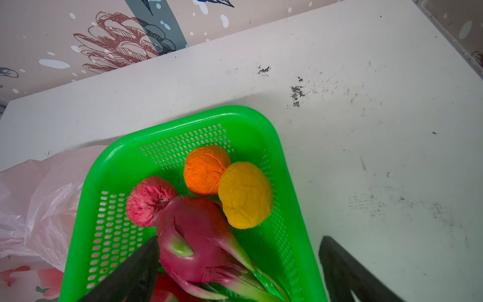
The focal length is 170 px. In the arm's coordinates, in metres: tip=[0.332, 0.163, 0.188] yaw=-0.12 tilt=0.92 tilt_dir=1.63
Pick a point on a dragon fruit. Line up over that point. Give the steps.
Dragon fruit: at (193, 235)
Where the gripper would land: (267, 238)
Gap right in the image ≈ -0.074 m
Gap up in the image ≈ 0.003 m
Image right, in the arm's axes = (cos(yaw), sin(yaw)) = (cos(-0.12), sin(-0.12)) = (0.993, -0.120)
Image up, in the arm's axes = (-sin(yaw), cos(yaw)) = (0.120, 0.993)
Move = gap right × image right + gap up × image up = -0.074 × (0.993, -0.120) + 0.003 × (0.120, 0.993) = (-0.073, 0.012) m
Goal = tip + move = (0.332, 0.163) + (-0.073, 0.012) = (0.259, 0.175) m
Length of the move = √((-0.073)² + 0.012²) = 0.074 m
Lined up already (within 0.02 m)? 0.074 ≥ 0.02, so no
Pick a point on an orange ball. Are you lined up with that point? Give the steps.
Orange ball: at (205, 170)
Where the gripper would land: (267, 238)
Gap right in the image ≈ -0.073 m
Gap up in the image ≈ 0.077 m
Image right, in the arm's axes = (cos(yaw), sin(yaw)) = (cos(-0.12), sin(-0.12)) = (0.993, -0.120)
Image up, in the arm's axes = (-sin(yaw), cos(yaw)) = (0.120, 0.993)
Move = gap right × image right + gap up × image up = -0.073 × (0.993, -0.120) + 0.077 × (0.120, 0.993) = (-0.063, 0.085) m
Goal = tip + move = (0.332, 0.163) + (-0.063, 0.085) = (0.269, 0.248) m
Length of the move = √((-0.063)² + 0.085²) = 0.106 m
Lined up (within 0.02 m)? 0.106 ≥ 0.02, so no
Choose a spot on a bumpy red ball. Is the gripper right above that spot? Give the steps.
Bumpy red ball: at (149, 201)
Where the gripper would land: (267, 238)
Gap right in the image ≈ -0.156 m
Gap up in the image ≈ 0.042 m
Image right, in the arm's axes = (cos(yaw), sin(yaw)) = (cos(-0.12), sin(-0.12)) = (0.993, -0.120)
Image up, in the arm's axes = (-sin(yaw), cos(yaw)) = (0.120, 0.993)
Move = gap right × image right + gap up × image up = -0.156 × (0.993, -0.120) + 0.042 × (0.120, 0.993) = (-0.150, 0.060) m
Goal = tip + move = (0.332, 0.163) + (-0.150, 0.060) = (0.182, 0.223) m
Length of the move = √((-0.150)² + 0.060²) = 0.162 m
Lined up (within 0.02 m)? 0.162 ≥ 0.02, so no
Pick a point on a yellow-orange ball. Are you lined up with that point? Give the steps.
Yellow-orange ball: at (245, 194)
Where the gripper would land: (267, 238)
Gap right in the image ≈ -0.013 m
Gap up in the image ≈ 0.041 m
Image right, in the arm's axes = (cos(yaw), sin(yaw)) = (cos(-0.12), sin(-0.12)) = (0.993, -0.120)
Image up, in the arm's axes = (-sin(yaw), cos(yaw)) = (0.120, 0.993)
Move = gap right × image right + gap up × image up = -0.013 × (0.993, -0.120) + 0.041 × (0.120, 0.993) = (-0.008, 0.042) m
Goal = tip + move = (0.332, 0.163) + (-0.008, 0.042) = (0.324, 0.205) m
Length of the move = √((-0.008)² + 0.042²) = 0.043 m
Lined up (within 0.02 m)? 0.043 ≥ 0.02, so no
